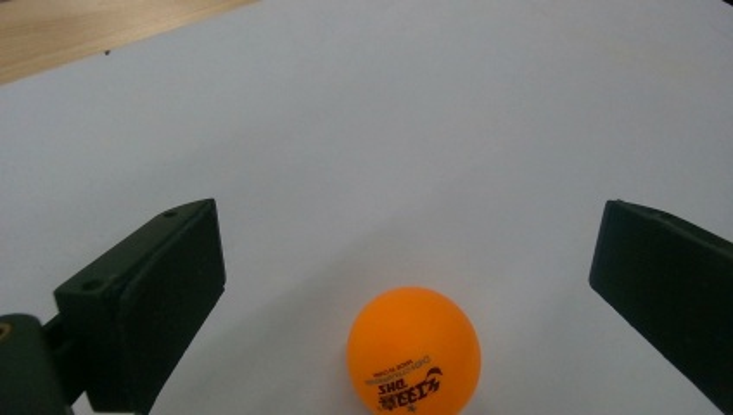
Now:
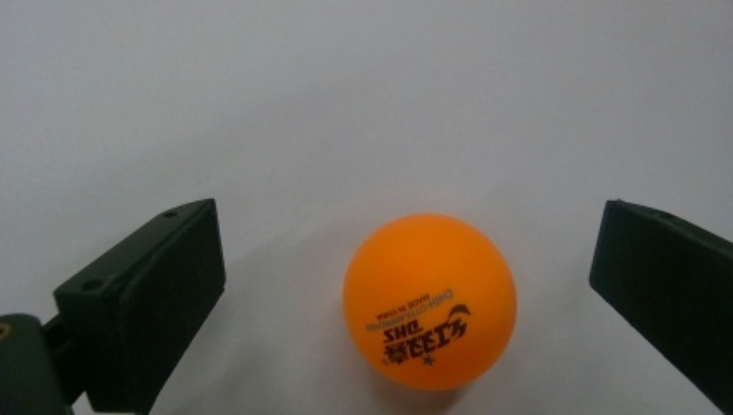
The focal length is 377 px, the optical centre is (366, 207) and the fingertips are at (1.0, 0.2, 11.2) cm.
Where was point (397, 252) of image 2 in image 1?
[389, 323]
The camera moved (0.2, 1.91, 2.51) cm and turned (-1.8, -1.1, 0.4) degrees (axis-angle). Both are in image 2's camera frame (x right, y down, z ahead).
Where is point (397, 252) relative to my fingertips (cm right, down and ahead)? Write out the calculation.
Match in image 1: (389, 323)
Lens distortion: small
With the camera's turn undone = (389, 323) rotated by (1.8, 1.1, -0.4) degrees = (397, 310)
Disparity in y = 310 - 252 = 58 px
Pixels from centre = 310 - 207 = 103 px
Depth = (focal length * move down - pixels from centre * move ahead) / disparity = (377 * 1.91 - 103 * 2.51) / 58 = (720.07 - 258.53) / 58 = 461.54 / 58 = 8.0 cm
Right of the camera = (x - centre x) * depth / focal length = (397 - 366) * 8.0 / 377 = 0.7 cm
Down from the camera = (y - centre y) * depth / focal length = (252 - 207) * 8.0 / 377 = 1.0 cm
Offset = (right, down, depth) - fingertips = (0.7, 1.0, 8.0) - (1.0, 0.2, 11.2) = (-0.3, 0.8, -3.2) cm
If I closed now, would that point be between the fingertips? maybe
